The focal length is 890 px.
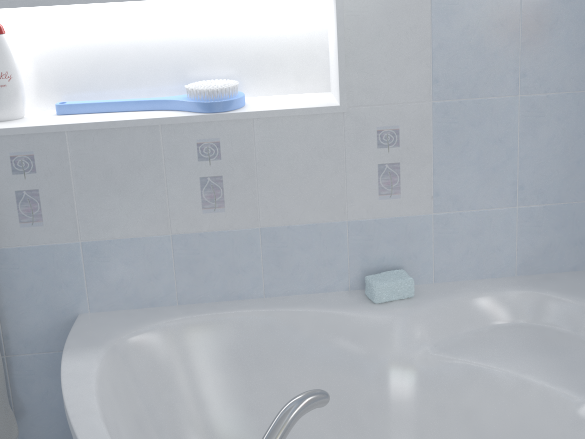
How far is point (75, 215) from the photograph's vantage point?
249cm

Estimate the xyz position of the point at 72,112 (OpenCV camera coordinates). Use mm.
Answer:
(-623, -304, 2511)

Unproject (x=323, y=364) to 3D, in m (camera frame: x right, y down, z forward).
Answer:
(0.09, 0.40, 2.50)

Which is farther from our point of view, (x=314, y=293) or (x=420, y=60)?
(x=314, y=293)

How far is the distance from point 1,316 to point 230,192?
0.75 m

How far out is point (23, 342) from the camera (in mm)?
2602

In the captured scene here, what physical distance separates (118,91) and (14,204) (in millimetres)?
436

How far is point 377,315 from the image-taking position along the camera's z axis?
8.19 feet

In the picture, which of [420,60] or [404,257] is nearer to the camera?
[420,60]

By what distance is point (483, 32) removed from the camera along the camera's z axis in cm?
242

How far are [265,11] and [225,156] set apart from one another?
0.44 m

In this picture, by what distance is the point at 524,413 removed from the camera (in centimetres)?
229

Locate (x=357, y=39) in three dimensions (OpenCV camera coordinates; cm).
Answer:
(18, -49, 240)

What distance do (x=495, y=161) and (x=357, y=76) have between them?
48 cm

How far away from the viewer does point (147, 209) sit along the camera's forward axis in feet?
8.21

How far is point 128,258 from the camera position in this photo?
2.55 metres

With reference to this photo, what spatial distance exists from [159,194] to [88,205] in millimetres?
199

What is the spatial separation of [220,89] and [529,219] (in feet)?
3.23

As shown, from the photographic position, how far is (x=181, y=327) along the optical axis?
2.53 meters

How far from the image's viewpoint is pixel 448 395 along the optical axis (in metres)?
2.40
